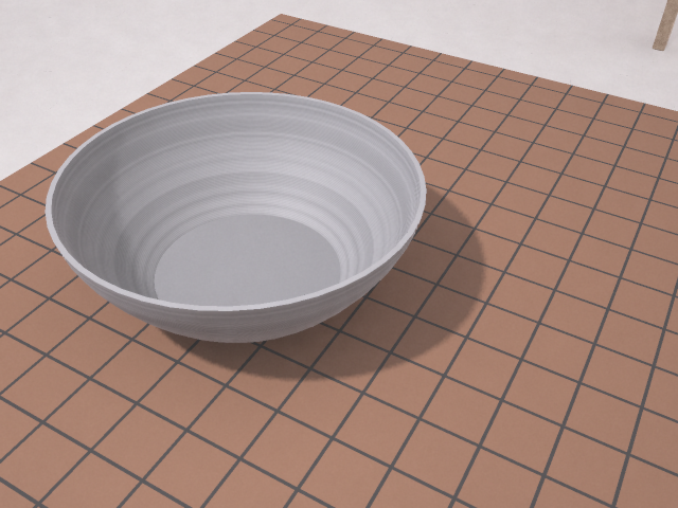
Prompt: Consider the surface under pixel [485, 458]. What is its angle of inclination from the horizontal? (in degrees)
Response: Roughly 0 deg.

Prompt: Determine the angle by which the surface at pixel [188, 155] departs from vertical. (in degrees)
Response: Roughly 34 deg.

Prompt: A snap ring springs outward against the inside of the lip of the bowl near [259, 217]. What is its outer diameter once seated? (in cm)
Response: Roughly 14.4 cm.

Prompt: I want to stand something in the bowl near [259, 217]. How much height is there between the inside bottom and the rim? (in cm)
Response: Roughly 4.9 cm.

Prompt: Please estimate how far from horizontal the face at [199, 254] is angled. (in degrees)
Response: Roughly 0 deg.

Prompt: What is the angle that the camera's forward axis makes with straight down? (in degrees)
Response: Roughly 50 deg.

